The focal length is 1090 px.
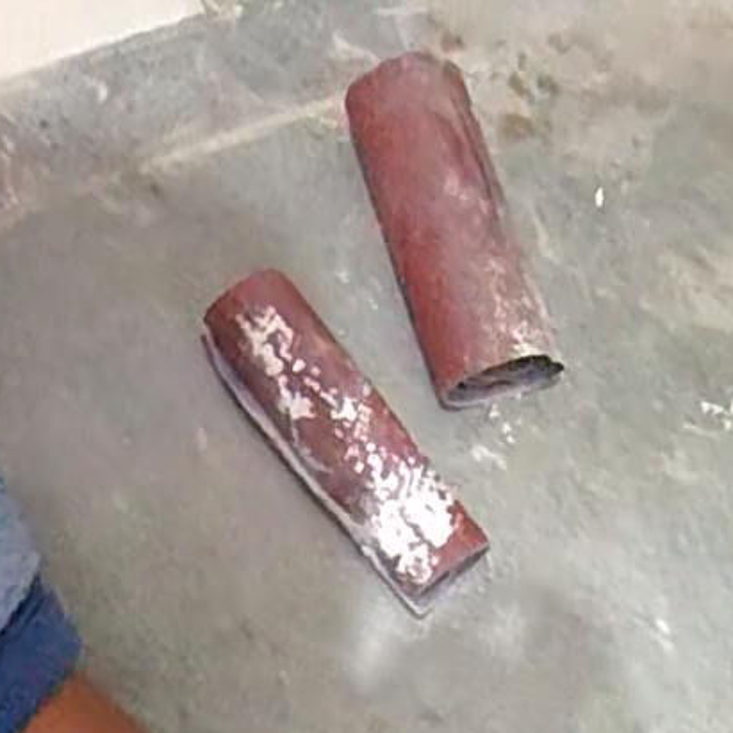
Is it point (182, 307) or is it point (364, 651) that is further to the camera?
point (182, 307)

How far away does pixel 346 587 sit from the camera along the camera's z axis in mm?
293

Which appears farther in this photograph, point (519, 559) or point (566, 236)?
point (566, 236)

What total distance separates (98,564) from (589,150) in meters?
0.19

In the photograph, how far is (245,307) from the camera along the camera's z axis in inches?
12.05

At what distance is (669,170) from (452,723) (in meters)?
0.18

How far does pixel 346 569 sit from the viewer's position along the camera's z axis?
29.5 centimetres

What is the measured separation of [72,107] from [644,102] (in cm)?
18.3

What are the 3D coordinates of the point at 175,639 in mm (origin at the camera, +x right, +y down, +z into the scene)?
(-50, 72, 289)

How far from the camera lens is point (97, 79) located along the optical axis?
1.164 feet

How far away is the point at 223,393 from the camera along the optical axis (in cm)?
30.8

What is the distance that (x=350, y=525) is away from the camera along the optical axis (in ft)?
0.95

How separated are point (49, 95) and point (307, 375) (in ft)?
0.45

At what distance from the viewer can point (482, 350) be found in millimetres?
293

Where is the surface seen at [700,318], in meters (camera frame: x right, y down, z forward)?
(0.099, -0.014, 0.319)

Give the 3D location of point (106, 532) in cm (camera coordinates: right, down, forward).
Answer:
(-7.1, 4.5, 30.0)

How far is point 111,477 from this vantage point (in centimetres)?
30.5

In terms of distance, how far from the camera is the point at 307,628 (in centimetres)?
29.0

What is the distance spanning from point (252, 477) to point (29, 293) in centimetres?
8.9

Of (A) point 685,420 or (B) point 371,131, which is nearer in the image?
(A) point 685,420

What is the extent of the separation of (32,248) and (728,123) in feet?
0.73
